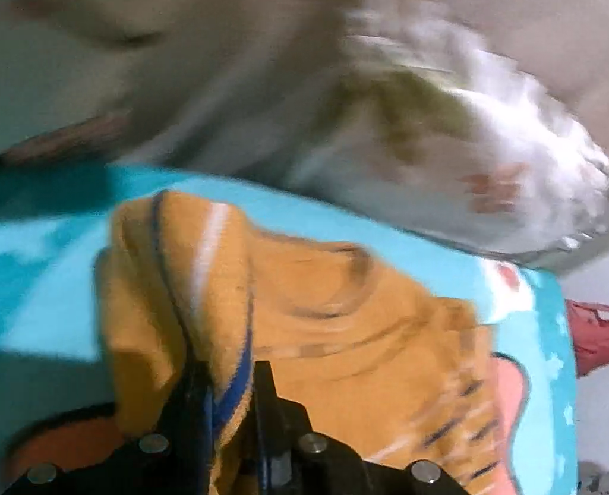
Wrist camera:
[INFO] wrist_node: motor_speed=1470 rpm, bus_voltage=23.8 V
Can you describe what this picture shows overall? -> A dark gripper is holding a piece of clothing that lies on a bright, patterned fabric surface. Behind it is a pale, blurry item with greenish and reddish patches, and a bit of something red shows at the right edge.
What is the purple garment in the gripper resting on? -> The garment is mustard yellow, not purple; it's on a blue patterned fabric.
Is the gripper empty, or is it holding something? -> It is holding a pinched-up fold of fabric.
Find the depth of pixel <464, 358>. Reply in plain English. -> The depth is 11.2 inches.
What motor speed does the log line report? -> The log line reports a motor speed of 1470 rpm.
